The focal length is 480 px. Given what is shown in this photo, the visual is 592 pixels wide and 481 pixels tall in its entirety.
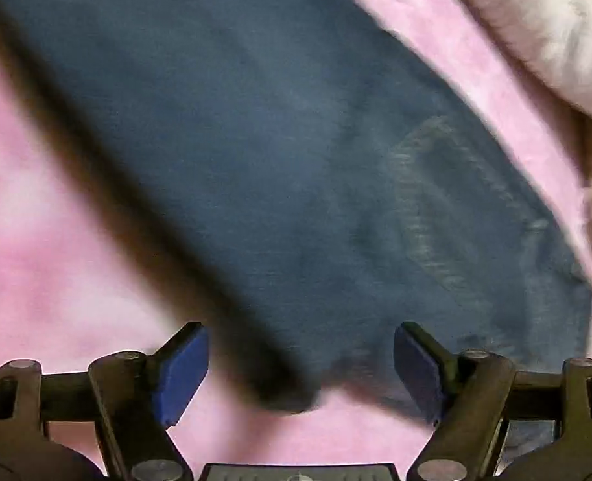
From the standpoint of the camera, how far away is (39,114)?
16.0 cm

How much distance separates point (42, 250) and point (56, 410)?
0.086 m

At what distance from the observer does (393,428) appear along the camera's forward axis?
22.6 cm

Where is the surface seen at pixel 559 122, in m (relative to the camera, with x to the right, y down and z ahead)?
(0.381, -0.166, 0.604)

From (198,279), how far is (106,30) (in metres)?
0.110

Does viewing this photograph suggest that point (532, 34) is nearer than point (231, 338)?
No

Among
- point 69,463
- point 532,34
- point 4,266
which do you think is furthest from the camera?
point 532,34

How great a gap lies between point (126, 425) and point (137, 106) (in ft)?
0.456

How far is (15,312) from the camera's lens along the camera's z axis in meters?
0.141

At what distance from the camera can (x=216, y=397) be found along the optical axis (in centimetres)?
17.6

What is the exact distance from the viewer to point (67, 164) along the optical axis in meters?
0.163

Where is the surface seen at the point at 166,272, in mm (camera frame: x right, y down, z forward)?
(-49, 12, 179)

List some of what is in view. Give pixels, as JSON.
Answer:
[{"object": "jeans", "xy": [236, 92]}]

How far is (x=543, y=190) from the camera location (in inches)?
19.87

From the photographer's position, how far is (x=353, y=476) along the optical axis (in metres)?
0.059

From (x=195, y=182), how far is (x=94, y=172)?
40 mm

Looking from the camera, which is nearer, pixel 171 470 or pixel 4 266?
pixel 171 470

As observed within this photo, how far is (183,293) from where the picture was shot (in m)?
0.180
